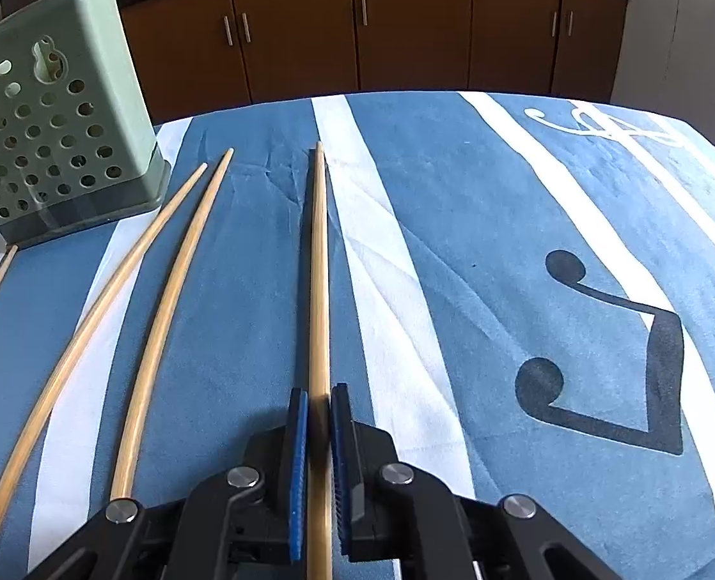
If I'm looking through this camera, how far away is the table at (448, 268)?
About 17.0 cm.
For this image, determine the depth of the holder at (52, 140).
About 15.4 cm.
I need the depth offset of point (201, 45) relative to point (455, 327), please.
About 86.7 cm.
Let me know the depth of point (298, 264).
About 17.3 cm.
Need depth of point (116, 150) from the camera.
About 17.5 cm.
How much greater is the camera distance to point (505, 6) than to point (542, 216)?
About 85.0 cm.
